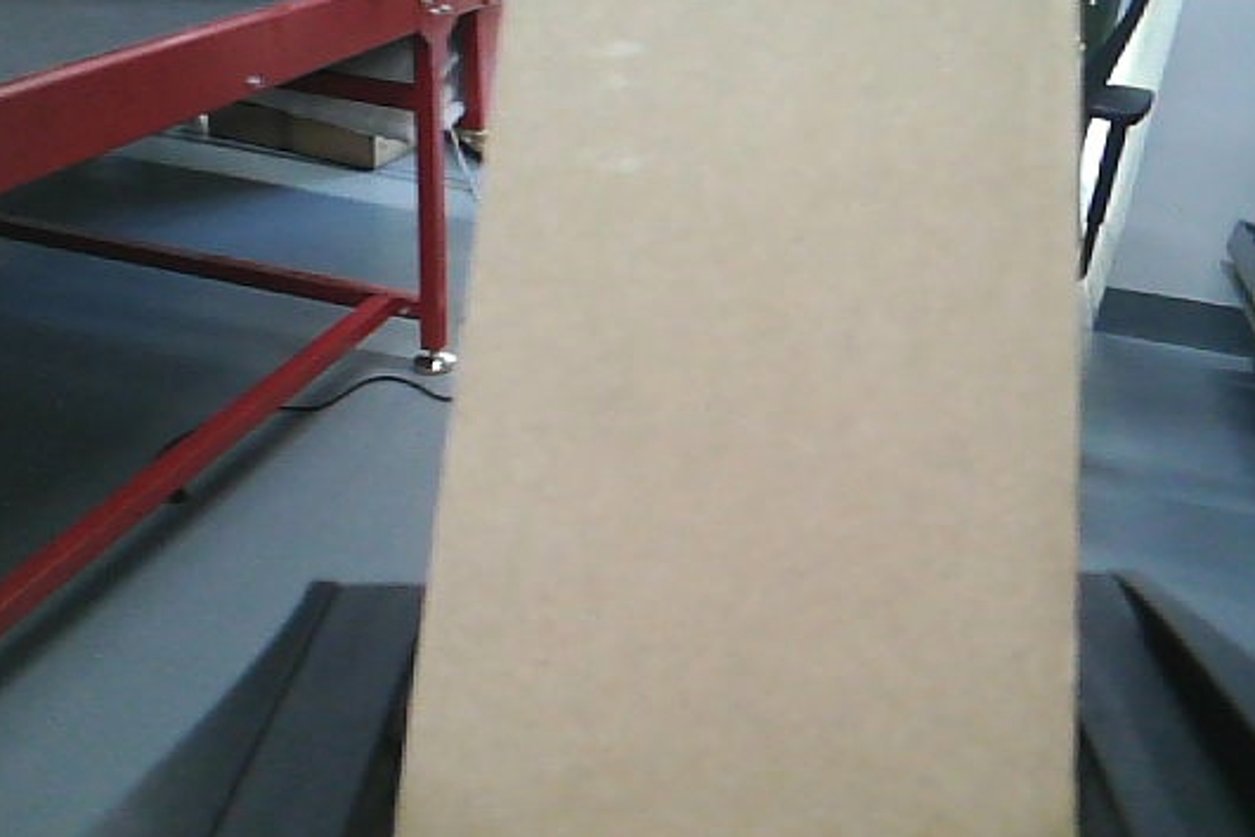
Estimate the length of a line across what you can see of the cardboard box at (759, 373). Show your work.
Actual size ~ 4.3 cm
Opposite edges: (462, 372), (1079, 375)
Apparent size = sqrt((1079 - 462)**2 + (375 - 372)**2) = 617 px
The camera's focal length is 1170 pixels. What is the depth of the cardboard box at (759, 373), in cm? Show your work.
Distance = focal length * actual size / apparent size = 1170 * 4.3 / 617 = 8.2 cm
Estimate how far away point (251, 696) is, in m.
0.086
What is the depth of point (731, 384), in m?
0.082
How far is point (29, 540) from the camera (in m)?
1.732
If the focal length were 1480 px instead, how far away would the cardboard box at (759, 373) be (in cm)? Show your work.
Distance = focal length * actual size / apparent size = 1480 * 4.3 / 617 = 10.3 cm
